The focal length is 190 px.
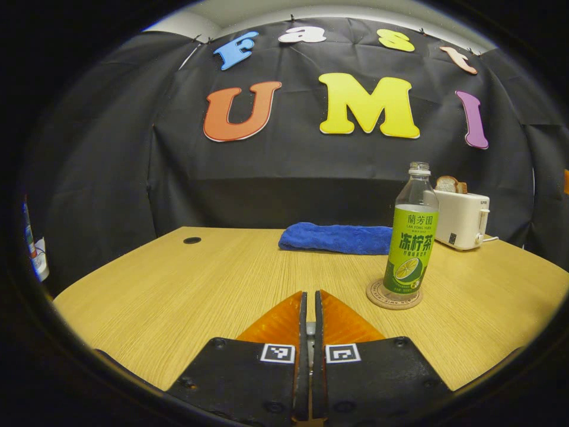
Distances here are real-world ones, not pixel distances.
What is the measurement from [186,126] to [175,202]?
0.355 meters

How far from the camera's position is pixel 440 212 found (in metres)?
0.378

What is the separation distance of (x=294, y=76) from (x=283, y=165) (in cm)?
42.9

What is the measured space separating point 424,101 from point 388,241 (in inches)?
24.18

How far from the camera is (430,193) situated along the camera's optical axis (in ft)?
0.568

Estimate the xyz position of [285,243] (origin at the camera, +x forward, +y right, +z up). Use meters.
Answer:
(0.439, 0.003, -0.080)

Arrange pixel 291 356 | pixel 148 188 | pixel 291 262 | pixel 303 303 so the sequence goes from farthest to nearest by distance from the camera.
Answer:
pixel 148 188
pixel 291 262
pixel 303 303
pixel 291 356

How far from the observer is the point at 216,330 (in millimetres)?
174

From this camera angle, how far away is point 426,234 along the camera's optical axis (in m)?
0.175

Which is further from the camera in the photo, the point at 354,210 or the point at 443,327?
the point at 354,210

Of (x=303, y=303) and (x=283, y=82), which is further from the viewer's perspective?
(x=283, y=82)

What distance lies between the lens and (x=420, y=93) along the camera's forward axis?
0.432 m

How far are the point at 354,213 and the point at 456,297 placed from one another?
42.3 cm

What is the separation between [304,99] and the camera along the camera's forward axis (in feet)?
1.813

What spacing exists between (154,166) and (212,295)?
71.7 centimetres

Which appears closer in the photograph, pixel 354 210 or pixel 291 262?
pixel 291 262

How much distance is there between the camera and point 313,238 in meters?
0.435

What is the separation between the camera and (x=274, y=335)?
81 mm

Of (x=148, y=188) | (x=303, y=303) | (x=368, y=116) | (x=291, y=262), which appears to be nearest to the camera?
(x=303, y=303)

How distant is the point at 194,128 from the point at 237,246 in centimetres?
56.8

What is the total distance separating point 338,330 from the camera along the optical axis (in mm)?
83

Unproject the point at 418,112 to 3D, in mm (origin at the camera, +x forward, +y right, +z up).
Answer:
(452, 452, 417)

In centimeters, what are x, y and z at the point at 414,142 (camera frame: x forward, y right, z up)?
(47.9, 42.1, 27.8)
